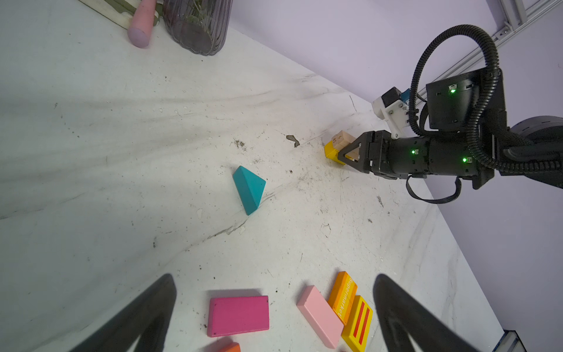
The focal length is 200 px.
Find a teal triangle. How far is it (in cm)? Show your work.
Location: (249, 184)
Opposite edges: (244, 167), (259, 205)
Apparent size = sqrt((259 - 244)**2 + (205 - 167)**2) = 41 px
Real size ~ 5.0 cm
Distance = focal length * real size / apparent size = 200 * 5.0 / 41 = 24.4 cm
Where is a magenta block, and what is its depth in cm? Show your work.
Location: (237, 314)
Opposite edges: (208, 317), (268, 315)
Apparent size = sqrt((268 - 208)**2 + (317 - 315)**2) = 60 px
Real size ~ 6.1 cm
Distance = focal length * real size / apparent size = 200 * 6.1 / 60 = 20.3 cm
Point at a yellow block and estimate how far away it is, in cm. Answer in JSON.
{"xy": [356, 329], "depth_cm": 25.8}
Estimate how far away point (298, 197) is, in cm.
33.2
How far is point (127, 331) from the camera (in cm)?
6.6
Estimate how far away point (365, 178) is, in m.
0.479
